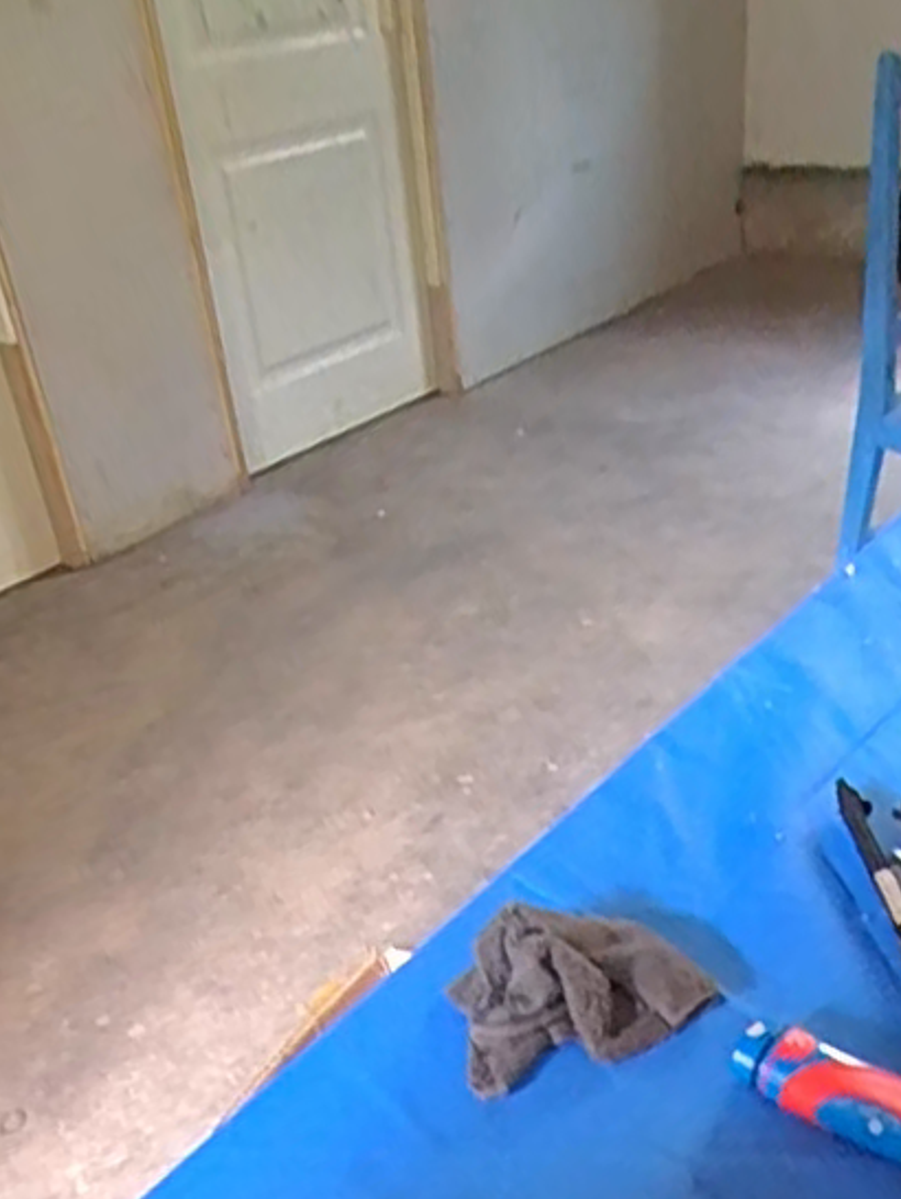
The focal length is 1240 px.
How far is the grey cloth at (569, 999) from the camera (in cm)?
57.4
